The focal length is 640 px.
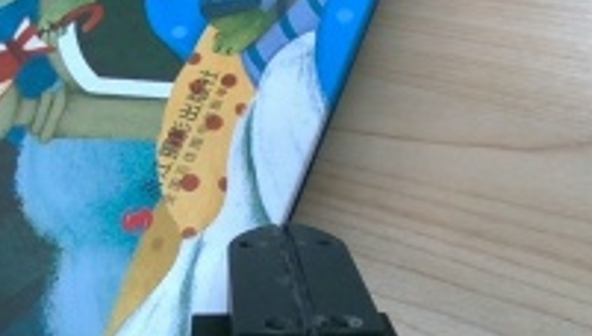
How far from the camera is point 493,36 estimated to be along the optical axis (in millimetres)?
167

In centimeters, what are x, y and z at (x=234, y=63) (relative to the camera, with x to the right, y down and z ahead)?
(-1.2, -1.9, 12.2)

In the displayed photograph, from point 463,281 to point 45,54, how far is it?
3.73 inches

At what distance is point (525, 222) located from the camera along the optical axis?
13.6cm

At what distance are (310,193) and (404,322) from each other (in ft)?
0.120

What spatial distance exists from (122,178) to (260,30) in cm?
4.3

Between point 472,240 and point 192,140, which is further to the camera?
point 472,240

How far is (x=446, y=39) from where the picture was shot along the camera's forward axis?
0.552 ft

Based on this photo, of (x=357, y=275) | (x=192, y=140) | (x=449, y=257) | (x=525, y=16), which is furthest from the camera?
(x=525, y=16)

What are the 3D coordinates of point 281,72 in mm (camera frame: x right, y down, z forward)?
(-3, -17, 120)

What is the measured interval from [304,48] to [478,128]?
5.0cm

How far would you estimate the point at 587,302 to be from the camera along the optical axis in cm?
12.5

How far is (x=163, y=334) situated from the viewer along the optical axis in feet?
0.288

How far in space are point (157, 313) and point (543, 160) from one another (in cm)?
9.4

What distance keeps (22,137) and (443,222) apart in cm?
8.6

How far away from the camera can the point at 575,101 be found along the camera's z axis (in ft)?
0.501

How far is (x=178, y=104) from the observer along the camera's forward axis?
11.5cm

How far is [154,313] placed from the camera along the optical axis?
0.293ft

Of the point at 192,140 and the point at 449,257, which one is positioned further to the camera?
the point at 449,257

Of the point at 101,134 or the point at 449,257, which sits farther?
the point at 449,257

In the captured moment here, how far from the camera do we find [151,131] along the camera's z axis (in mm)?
110

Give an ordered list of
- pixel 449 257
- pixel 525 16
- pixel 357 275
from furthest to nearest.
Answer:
1. pixel 525 16
2. pixel 449 257
3. pixel 357 275

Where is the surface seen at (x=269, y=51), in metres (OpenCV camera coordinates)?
(-0.005, -0.022, 0.124)
